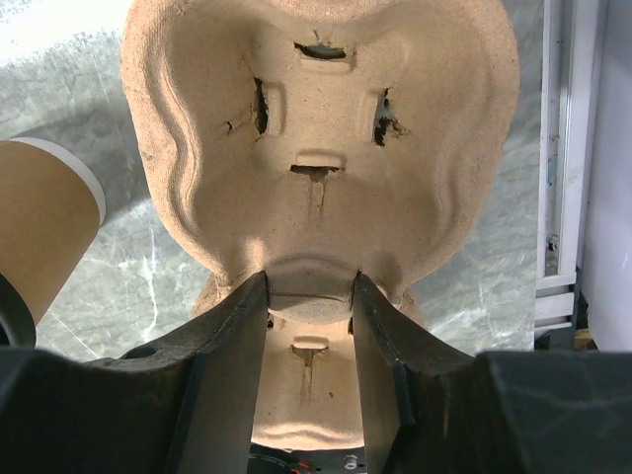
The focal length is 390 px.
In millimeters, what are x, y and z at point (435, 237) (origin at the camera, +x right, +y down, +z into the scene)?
(37, 1, 128)

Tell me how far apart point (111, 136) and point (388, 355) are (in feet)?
0.596

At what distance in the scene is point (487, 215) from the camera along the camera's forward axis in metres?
0.208

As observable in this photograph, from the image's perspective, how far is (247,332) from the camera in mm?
104

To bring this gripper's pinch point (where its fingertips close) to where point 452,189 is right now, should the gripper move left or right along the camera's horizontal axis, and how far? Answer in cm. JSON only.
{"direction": "right", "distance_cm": 4.5}

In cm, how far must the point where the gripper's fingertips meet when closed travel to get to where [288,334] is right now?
3.5

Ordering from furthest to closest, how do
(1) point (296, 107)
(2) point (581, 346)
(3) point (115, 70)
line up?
(2) point (581, 346) → (3) point (115, 70) → (1) point (296, 107)

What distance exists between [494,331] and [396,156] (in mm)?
174

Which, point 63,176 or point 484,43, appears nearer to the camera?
point 484,43

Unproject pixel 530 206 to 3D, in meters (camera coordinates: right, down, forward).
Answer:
(0.110, -0.015, 0.204)

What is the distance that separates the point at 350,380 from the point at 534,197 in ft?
0.436

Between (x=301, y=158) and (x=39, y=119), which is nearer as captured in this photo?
(x=301, y=158)

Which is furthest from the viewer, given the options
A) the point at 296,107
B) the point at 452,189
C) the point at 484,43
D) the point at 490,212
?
the point at 490,212

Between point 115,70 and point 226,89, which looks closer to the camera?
point 226,89

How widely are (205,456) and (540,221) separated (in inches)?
8.17

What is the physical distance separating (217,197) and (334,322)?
0.065m

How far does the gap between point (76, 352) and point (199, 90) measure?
0.263 meters

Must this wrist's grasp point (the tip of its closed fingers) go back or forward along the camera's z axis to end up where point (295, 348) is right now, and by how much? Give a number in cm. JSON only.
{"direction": "forward", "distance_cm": 3.1}

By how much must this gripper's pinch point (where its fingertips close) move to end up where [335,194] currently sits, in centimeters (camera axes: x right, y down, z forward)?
(1.0, -3.4, 0.0)

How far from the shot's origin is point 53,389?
36mm

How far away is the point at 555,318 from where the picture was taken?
273mm

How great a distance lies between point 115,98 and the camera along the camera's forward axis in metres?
0.180

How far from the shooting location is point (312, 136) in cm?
14.5

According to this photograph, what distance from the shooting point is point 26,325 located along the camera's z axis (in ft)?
0.462

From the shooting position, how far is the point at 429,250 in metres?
0.130

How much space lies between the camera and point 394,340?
0.273 ft

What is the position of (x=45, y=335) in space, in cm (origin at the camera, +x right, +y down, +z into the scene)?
(-20.1, 7.3, 27.8)
